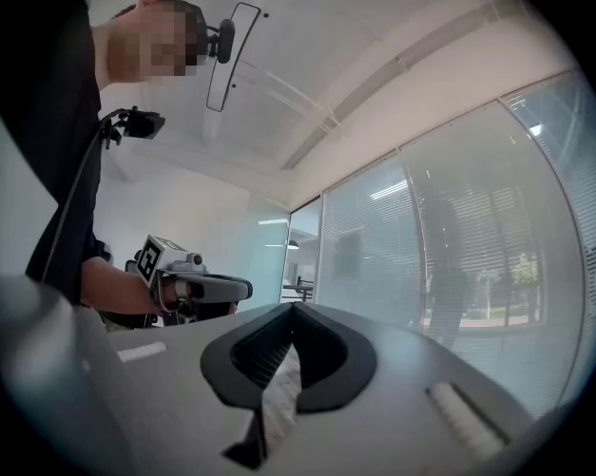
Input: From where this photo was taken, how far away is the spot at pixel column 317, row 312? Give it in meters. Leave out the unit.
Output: 0.091
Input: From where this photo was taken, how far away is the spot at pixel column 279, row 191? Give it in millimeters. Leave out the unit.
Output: 2447
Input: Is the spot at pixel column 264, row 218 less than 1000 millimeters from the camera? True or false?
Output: false
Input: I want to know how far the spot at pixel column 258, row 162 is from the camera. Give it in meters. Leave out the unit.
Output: 2.338
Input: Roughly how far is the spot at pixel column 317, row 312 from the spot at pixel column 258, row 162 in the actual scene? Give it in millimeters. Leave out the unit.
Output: 2739
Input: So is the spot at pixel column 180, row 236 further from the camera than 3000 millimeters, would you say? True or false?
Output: false
